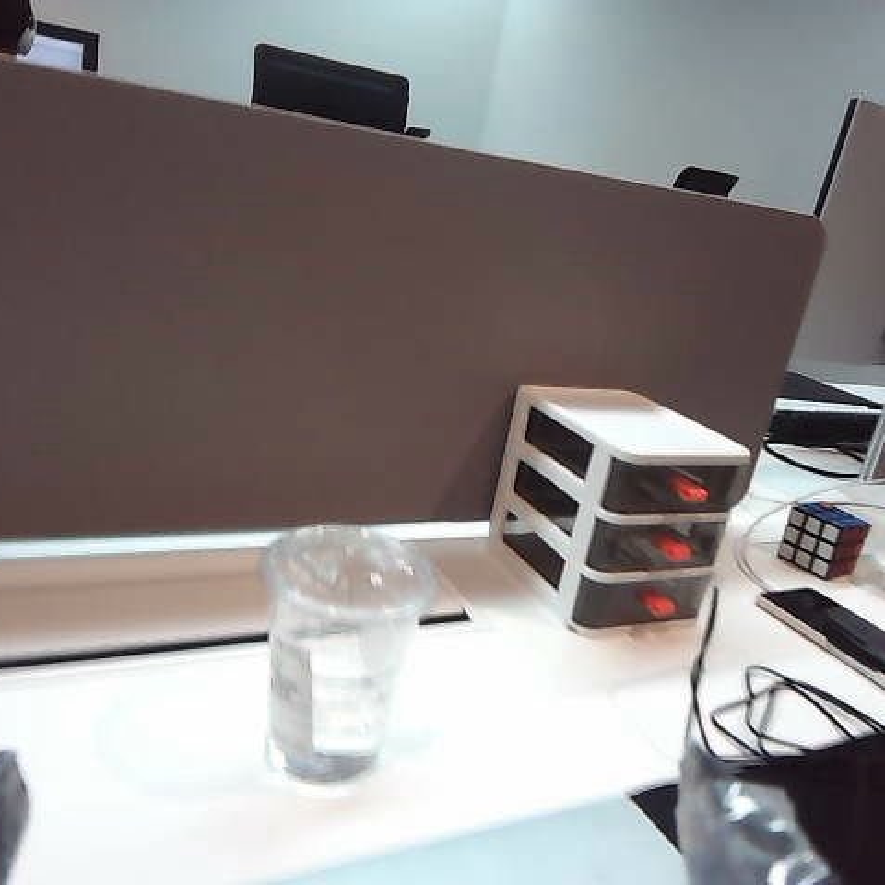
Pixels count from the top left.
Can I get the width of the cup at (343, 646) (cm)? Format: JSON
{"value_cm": 7}
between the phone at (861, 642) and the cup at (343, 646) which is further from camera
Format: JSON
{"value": "phone"}
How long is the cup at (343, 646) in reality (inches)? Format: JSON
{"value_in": 5}
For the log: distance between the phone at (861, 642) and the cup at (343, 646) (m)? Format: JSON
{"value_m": 0.51}
